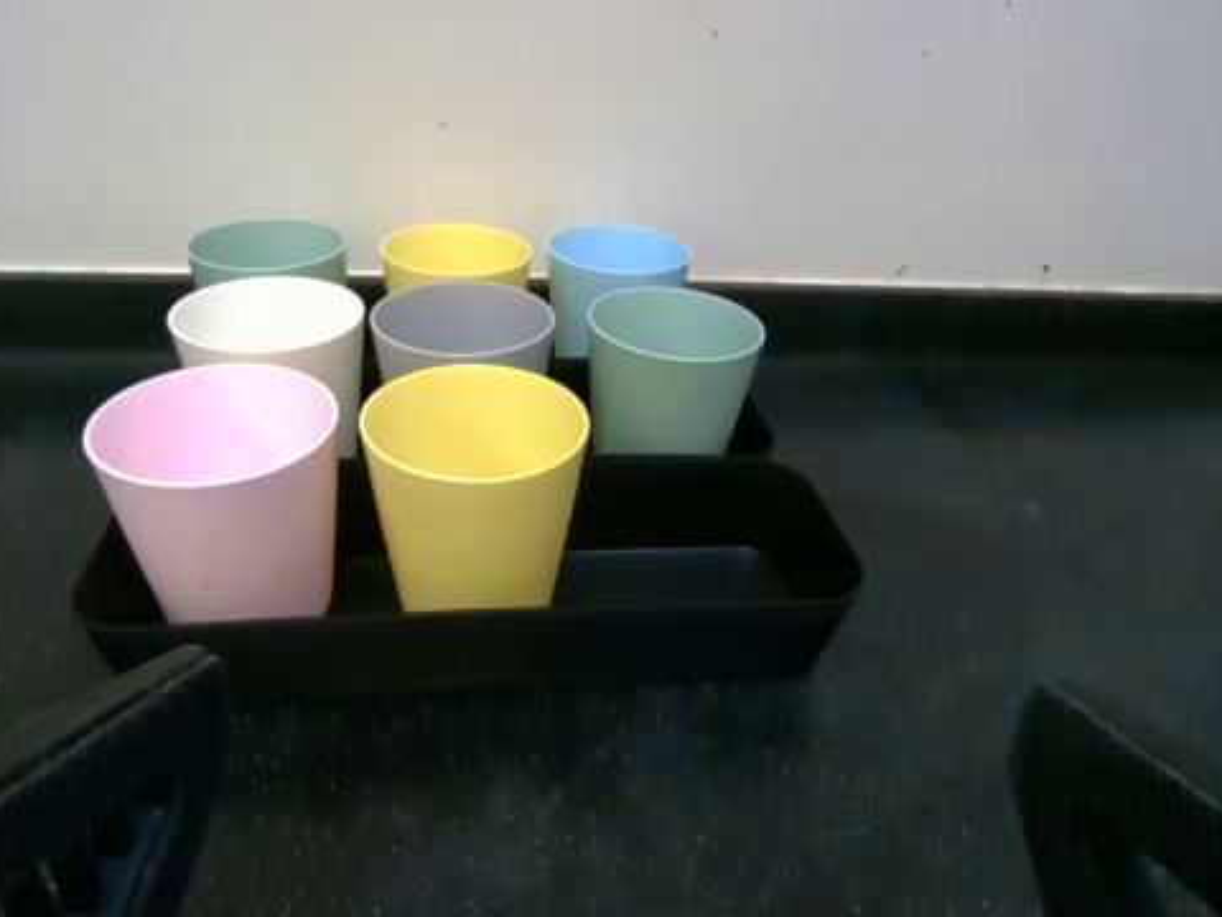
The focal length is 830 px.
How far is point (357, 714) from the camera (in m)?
0.288
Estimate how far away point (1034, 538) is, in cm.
40.0
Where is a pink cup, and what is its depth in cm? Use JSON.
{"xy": [207, 441], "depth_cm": 30.7}
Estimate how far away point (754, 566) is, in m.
0.367
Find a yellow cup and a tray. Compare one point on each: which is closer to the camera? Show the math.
Yellow cup: pixel (474, 429), depth ≈ 32.8 cm
Tray: pixel (711, 571), depth ≈ 36.3 cm
Depths: 32.8 < 36.3
Closer to the camera: yellow cup
